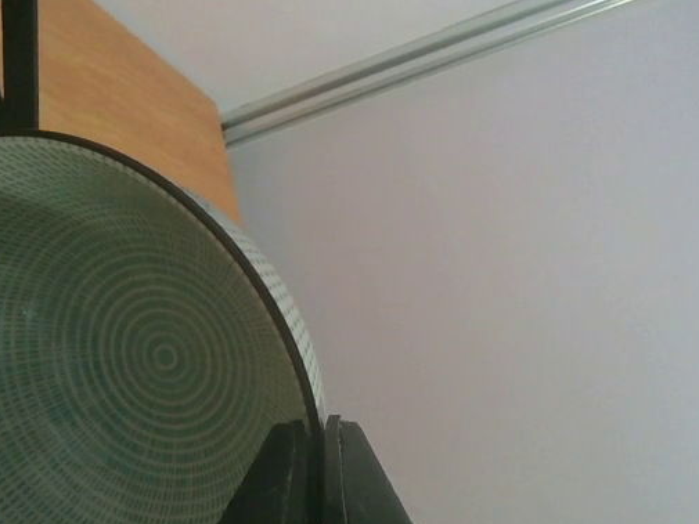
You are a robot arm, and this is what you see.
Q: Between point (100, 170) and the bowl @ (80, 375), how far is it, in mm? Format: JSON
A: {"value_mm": 65}
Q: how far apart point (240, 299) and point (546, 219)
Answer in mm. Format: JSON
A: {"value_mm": 448}
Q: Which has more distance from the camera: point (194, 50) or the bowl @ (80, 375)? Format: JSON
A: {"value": "point (194, 50)"}
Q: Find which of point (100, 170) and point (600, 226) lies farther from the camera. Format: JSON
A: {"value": "point (600, 226)"}
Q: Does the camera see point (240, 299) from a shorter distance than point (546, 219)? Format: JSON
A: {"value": true}
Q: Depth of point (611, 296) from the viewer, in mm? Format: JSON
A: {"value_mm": 497}
